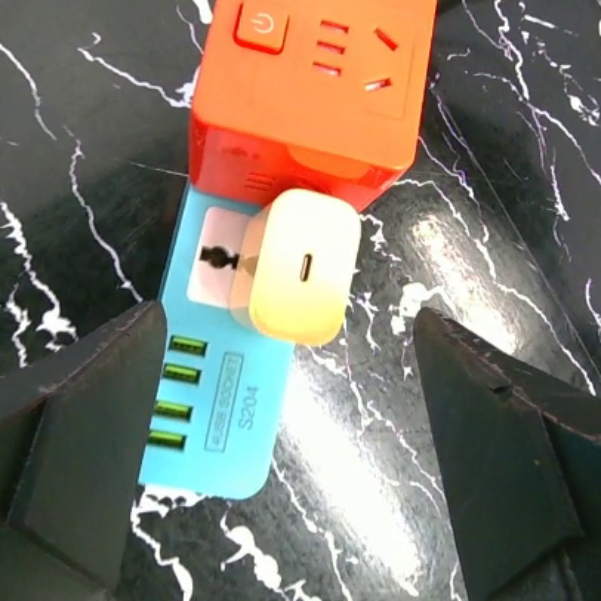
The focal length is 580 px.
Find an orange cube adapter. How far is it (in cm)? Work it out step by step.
Pixel: (311, 91)
Endpoints: (204, 55), (423, 103)
Span in pixels = sqrt((423 - 204)^2 + (103 - 55)^2) = 224 px
Real span: about 5.8 cm
Depth = focal length * real span / span in pixels = 580 * 5.8 / 224 = 15.0 cm
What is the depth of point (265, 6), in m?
0.147
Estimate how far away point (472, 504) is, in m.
0.105
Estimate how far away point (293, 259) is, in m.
0.161
